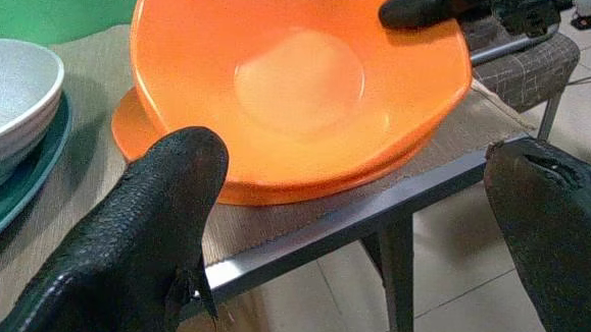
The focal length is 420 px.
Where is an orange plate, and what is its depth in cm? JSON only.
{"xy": [260, 44], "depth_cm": 30.3}
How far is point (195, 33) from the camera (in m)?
0.272
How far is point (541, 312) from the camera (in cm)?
8.0
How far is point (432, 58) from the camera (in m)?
0.255
